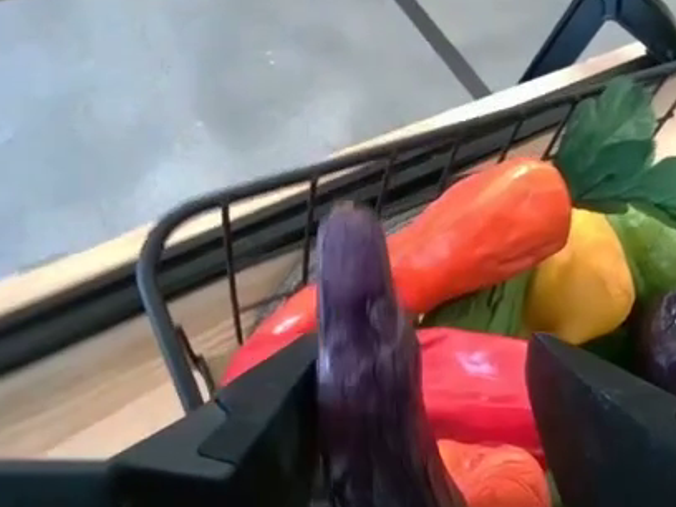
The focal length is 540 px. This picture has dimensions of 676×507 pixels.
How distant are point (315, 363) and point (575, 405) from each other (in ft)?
0.138

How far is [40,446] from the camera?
0.762 feet

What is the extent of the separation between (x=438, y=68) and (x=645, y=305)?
57.06 inches

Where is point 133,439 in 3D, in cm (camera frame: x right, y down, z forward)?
(-8.8, 8.1, 23.8)

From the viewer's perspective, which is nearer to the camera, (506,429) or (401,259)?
(506,429)

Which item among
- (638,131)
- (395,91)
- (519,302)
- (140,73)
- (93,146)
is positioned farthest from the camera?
(395,91)

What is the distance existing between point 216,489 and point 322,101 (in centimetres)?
142.9

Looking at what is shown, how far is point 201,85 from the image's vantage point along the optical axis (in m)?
1.369

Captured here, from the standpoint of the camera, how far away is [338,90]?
1.444m

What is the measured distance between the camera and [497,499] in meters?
0.112

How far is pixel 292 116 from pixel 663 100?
41.93 inches

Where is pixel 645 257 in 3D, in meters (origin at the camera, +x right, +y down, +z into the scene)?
(0.150, 0.002, 0.247)

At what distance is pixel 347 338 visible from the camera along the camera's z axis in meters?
0.084

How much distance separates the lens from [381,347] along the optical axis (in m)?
0.084

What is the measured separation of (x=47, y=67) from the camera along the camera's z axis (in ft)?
4.313

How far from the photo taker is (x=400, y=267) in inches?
7.34

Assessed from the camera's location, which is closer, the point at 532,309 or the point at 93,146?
the point at 532,309

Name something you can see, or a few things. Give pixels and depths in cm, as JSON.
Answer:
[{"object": "purple eggplant", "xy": [360, 352], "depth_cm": 8.3}]
